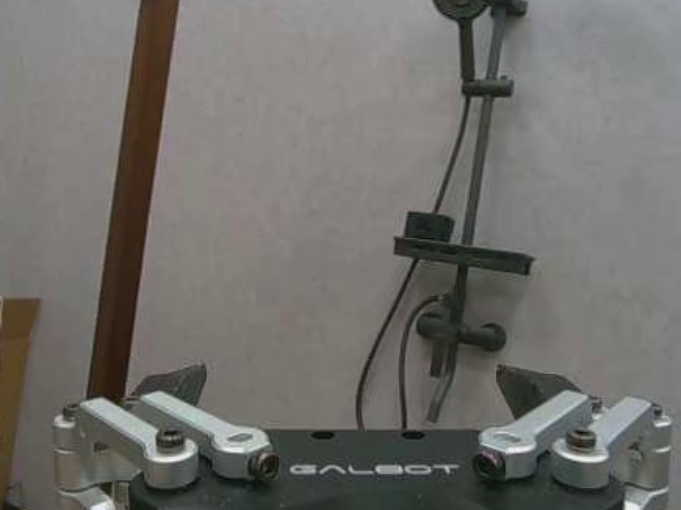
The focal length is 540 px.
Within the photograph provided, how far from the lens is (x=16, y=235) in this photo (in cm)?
197.8

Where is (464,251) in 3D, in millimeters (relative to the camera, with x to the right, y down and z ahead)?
(251, -11, 1113)

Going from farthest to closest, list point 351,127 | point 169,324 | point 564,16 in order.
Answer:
point 169,324 > point 351,127 > point 564,16

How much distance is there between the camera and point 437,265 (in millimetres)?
1238

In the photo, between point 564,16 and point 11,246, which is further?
point 11,246

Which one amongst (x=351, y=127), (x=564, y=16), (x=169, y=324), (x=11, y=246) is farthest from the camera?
(x=11, y=246)

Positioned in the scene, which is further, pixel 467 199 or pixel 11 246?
pixel 11 246

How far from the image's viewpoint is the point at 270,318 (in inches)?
57.17

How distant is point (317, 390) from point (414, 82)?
79.3 centimetres

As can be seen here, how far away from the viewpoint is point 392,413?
1.288 meters

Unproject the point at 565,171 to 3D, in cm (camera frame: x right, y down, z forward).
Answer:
(46.8, -17.6, 112.7)

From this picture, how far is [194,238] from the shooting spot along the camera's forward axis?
5.176 feet

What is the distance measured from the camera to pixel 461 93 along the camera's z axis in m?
1.230

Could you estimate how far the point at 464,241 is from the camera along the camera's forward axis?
1.169 meters

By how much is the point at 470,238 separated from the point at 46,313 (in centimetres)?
150.3

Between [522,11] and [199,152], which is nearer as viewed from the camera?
[522,11]

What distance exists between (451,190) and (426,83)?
0.266m

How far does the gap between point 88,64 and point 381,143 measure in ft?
3.823

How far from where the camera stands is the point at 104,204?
1.743m

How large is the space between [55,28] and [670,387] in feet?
7.091

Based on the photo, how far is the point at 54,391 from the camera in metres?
1.859

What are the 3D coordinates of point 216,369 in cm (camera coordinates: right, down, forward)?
(-34.1, 31.5, 152.8)

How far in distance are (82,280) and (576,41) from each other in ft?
5.299
